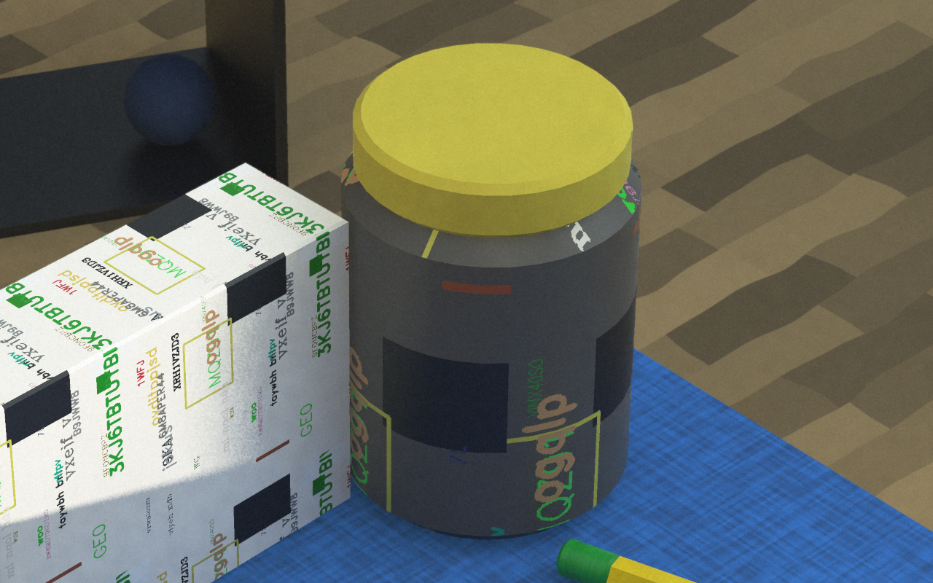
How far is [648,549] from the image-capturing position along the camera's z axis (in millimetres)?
865

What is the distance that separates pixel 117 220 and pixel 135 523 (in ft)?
5.587

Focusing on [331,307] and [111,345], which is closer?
[111,345]

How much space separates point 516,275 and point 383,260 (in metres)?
0.033

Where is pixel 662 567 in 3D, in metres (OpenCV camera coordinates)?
(0.048, 0.067, 0.859)

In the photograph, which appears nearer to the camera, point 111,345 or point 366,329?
point 111,345

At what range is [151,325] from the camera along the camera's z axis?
794 mm

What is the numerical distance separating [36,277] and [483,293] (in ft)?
0.339

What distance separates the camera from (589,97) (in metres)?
0.836

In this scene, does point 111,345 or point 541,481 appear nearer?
point 111,345

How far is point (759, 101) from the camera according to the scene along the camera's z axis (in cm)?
265.4

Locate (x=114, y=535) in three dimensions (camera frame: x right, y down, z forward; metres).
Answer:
(-0.082, 0.057, 0.815)

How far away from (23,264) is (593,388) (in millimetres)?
1655

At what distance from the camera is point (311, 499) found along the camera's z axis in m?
0.867

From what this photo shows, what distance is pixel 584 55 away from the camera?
2.705 metres

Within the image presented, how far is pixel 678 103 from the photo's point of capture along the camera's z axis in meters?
2.650

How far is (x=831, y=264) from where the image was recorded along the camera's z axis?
2.477m

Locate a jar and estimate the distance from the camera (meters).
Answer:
(490, 288), 0.816 meters
